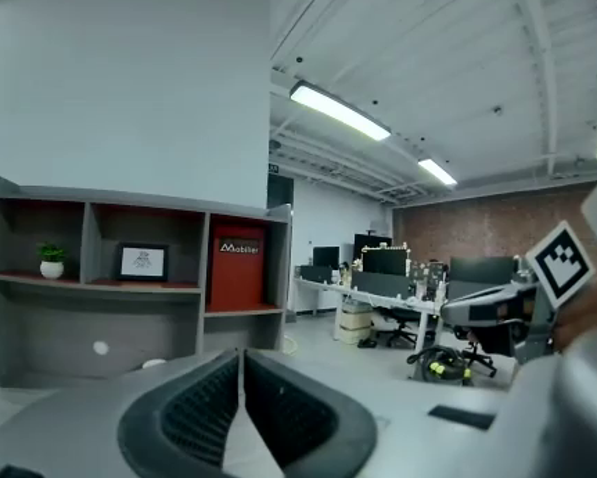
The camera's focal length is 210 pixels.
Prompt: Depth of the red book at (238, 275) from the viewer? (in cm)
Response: 64.4

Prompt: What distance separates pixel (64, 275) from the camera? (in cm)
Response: 34.1

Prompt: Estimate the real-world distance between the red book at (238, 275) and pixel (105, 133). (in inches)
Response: 25.8

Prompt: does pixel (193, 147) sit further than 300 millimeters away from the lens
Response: Yes.

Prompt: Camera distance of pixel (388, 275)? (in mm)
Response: 2461

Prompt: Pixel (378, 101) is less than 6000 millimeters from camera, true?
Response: Yes.

